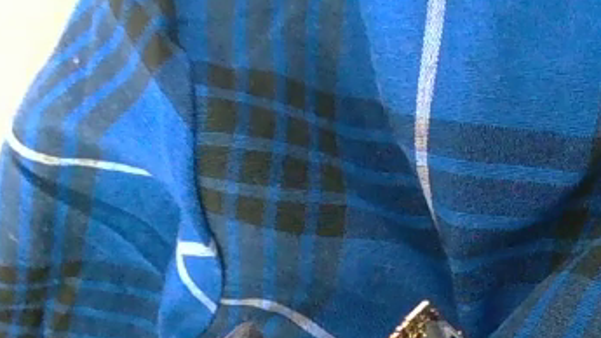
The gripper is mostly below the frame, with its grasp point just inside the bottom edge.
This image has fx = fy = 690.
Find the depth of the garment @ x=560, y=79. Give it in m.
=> Roughly 0.135 m
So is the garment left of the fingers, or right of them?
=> Right
